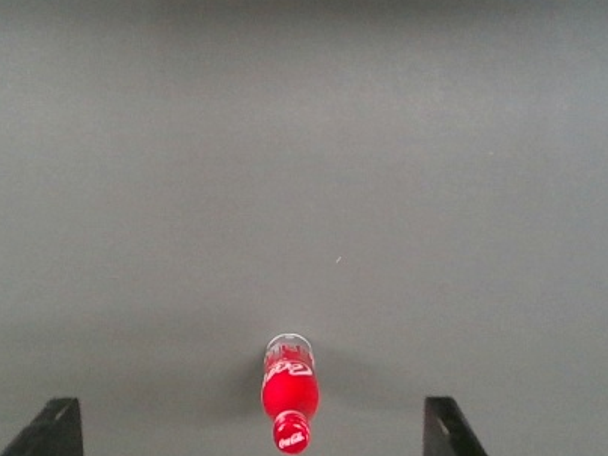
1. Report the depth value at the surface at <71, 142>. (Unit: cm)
It's about 60.5 centimetres away.
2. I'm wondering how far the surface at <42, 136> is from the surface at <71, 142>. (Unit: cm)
Around 2.9 centimetres.
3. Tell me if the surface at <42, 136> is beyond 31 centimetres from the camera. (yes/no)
yes
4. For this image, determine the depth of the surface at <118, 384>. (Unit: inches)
Estimated at 25.2 inches.
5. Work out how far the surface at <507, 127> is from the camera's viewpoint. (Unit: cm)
Somewhere near 61.6 centimetres.
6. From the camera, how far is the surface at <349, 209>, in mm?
Approximately 624 millimetres.
